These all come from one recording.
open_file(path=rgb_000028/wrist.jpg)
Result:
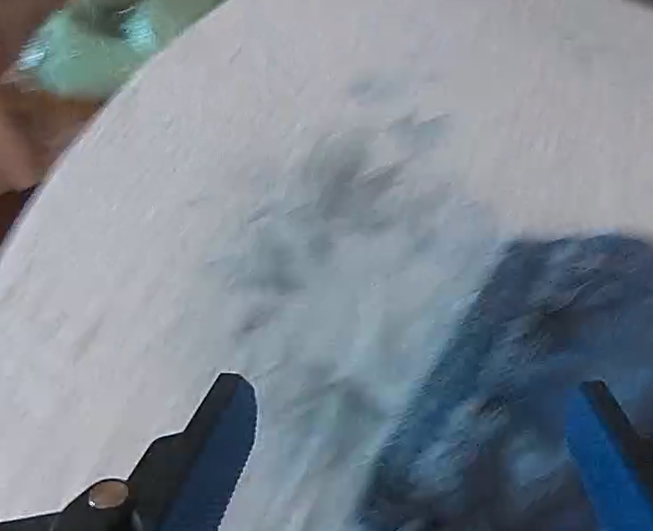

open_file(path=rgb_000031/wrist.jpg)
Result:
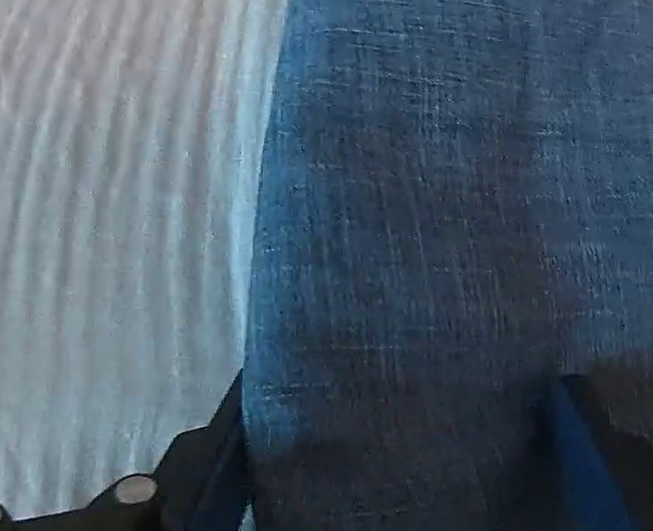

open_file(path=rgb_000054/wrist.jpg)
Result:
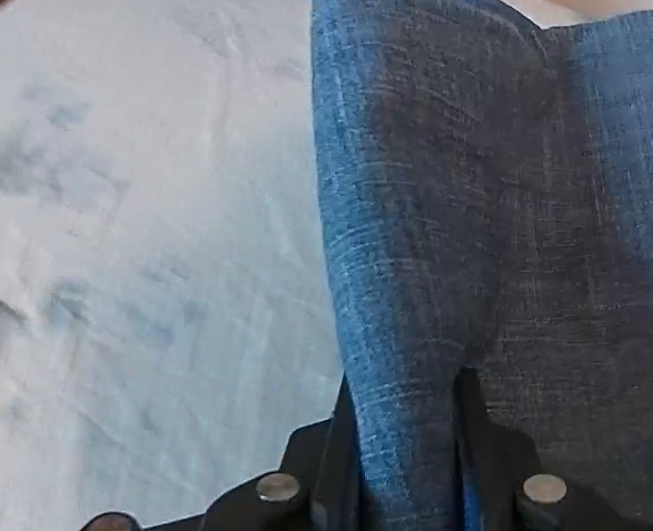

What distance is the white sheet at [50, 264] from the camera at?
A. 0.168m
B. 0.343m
B
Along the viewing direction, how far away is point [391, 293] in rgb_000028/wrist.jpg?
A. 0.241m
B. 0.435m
A
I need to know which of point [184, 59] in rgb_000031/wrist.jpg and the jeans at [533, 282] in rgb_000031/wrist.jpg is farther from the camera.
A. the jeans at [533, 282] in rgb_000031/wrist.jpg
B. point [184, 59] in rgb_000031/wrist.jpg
B
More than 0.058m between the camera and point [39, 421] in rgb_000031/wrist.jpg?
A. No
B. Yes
B
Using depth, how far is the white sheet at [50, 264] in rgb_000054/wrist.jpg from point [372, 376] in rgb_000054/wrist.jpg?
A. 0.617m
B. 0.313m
B
